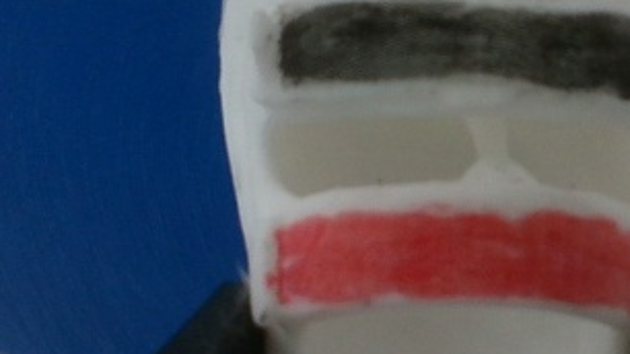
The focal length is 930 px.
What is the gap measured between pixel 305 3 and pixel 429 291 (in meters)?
0.032

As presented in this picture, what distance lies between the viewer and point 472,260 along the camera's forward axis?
0.093 m

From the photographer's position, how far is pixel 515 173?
0.095 meters

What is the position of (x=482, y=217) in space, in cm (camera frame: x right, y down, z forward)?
(1.7, 0.4, 9.3)

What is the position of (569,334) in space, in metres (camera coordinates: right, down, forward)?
(0.026, 0.016, 0.097)

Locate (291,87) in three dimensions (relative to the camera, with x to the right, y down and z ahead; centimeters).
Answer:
(-0.2, -0.9, 9.6)

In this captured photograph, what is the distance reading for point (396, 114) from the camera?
9.5 centimetres

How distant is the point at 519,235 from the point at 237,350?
0.032 m

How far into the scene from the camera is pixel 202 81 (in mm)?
162

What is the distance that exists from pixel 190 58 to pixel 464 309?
82 mm

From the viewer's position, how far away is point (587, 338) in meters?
0.097

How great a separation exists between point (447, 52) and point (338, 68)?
1.1 cm

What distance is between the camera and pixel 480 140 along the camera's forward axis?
3.74 inches

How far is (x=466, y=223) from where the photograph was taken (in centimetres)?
9.3

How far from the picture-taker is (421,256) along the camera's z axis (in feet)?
0.307

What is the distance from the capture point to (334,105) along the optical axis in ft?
0.315
